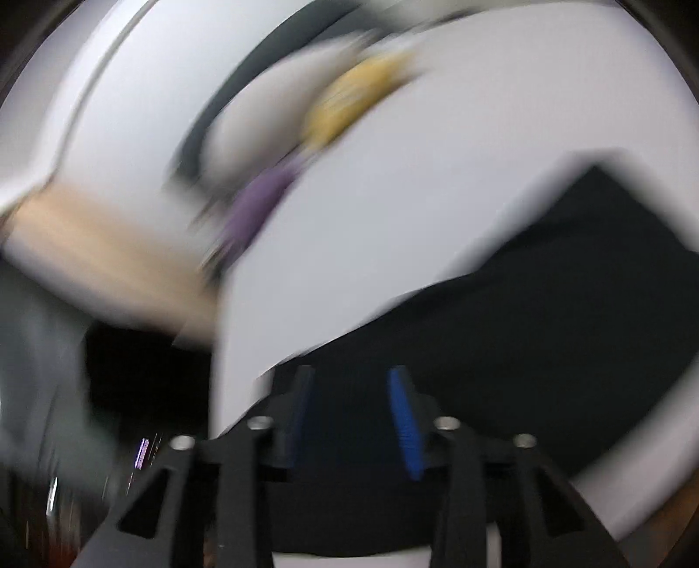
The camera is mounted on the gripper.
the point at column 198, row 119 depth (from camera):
1.422 metres
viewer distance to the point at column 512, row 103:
0.272 metres
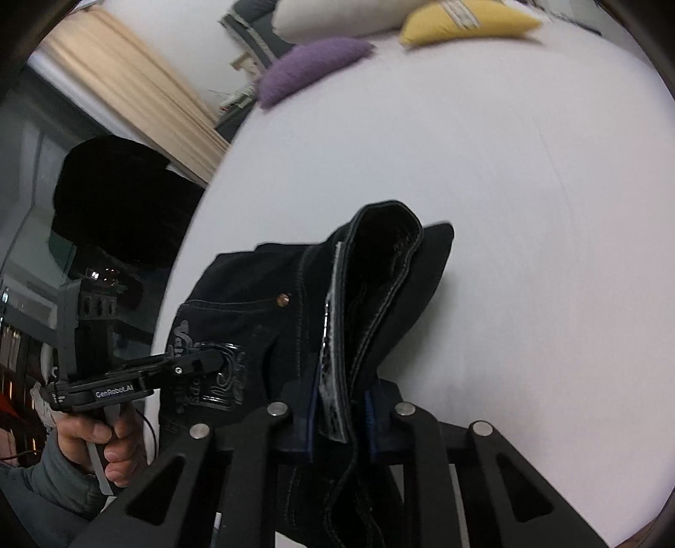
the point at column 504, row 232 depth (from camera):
0.209 metres
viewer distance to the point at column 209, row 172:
1.546 metres
